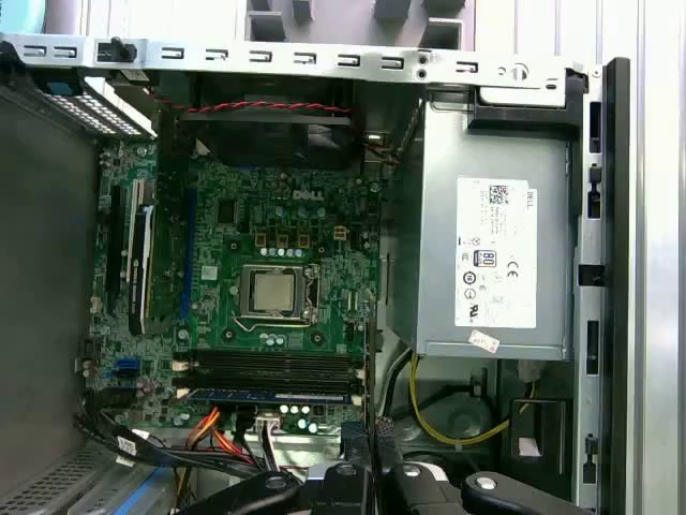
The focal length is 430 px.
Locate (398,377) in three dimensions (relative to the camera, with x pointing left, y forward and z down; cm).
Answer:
(-4.9, 36.2, 9.8)

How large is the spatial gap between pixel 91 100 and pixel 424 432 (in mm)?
362

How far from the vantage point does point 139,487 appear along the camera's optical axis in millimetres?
292

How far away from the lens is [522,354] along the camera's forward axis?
220mm

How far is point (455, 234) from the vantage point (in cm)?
22.3

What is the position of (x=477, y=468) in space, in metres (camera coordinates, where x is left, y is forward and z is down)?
(-0.114, 0.352, 0.172)

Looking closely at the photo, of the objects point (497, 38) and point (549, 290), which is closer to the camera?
point (549, 290)

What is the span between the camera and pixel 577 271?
0.21 m

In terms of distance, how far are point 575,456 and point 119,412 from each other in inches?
13.03

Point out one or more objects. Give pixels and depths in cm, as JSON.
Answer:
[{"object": "processor socket", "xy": [277, 292], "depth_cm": 35.5}, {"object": "blue stick", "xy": [268, 395], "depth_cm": 34.0}]

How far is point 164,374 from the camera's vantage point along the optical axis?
35.5 cm

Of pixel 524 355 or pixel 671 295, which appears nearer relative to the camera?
pixel 524 355

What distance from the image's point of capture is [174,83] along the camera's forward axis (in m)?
0.23

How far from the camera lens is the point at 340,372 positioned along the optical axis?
1.155 feet

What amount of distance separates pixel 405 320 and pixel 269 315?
135 mm

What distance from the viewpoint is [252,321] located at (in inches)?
14.07

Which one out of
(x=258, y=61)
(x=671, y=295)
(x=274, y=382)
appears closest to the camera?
(x=258, y=61)

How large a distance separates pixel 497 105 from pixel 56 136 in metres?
0.31
